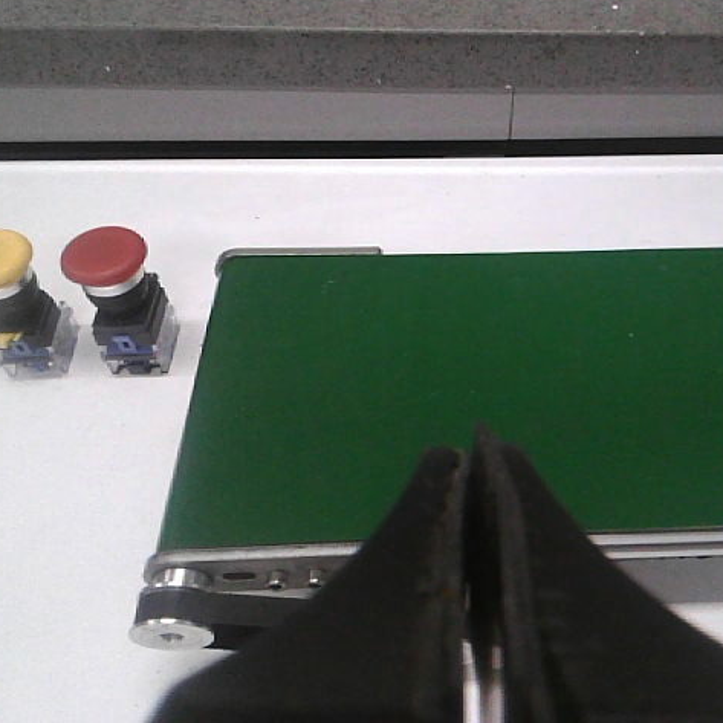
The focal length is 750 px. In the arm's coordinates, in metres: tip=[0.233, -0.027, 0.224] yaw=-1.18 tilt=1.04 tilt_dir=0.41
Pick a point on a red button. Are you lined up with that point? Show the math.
Red button: at (103, 257)
Going straight down, the gripper lands: below the picture
Gap right in the picture ≈ -0.170 m
Gap up in the picture ≈ 0.199 m
Picture right, in the arm's axes = (cos(yaw), sin(yaw)) = (cos(-1.18), sin(-1.18)) = (0.381, -0.925)
Picture up, in the arm's axes = (-sin(yaw), cos(yaw)) = (0.925, 0.381)
Move = gap right × picture right + gap up × picture up = -0.170 × (0.381, -0.925) + 0.199 × (0.925, 0.381) = (0.119, 0.233) m
New position = tip + move = (0.233, -0.027) + (0.119, 0.233) = (0.352, 0.206) m
Distance to move = √(0.119² + 0.233²) = 0.262 m
Lined up (within 0.02 m)? 0.262 ≥ 0.02, so no
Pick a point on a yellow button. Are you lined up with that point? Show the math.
Yellow button: at (3, 249)
Going straight down, the gripper lands: below the picture
Gap right in the picture ≈ -0.216 m
Gap up in the picture ≈ 0.202 m
Picture right, in the arm's axes = (cos(yaw), sin(yaw)) = (cos(-1.18), sin(-1.18)) = (0.381, -0.925)
Picture up, in the arm's axes = (-sin(yaw), cos(yaw)) = (0.925, 0.381)
Move = gap right × picture right + gap up × picture up = -0.216 × (0.381, -0.925) + 0.202 × (0.925, 0.381) = (0.105, 0.277) m
New position = tip + move = (0.233, -0.027) + (0.105, 0.277) = (0.338, 0.250) m
Distance to move = √(0.105² + 0.277²) = 0.296 m
Lined up (within 0.02 m)? 0.296 ≥ 0.02, so no
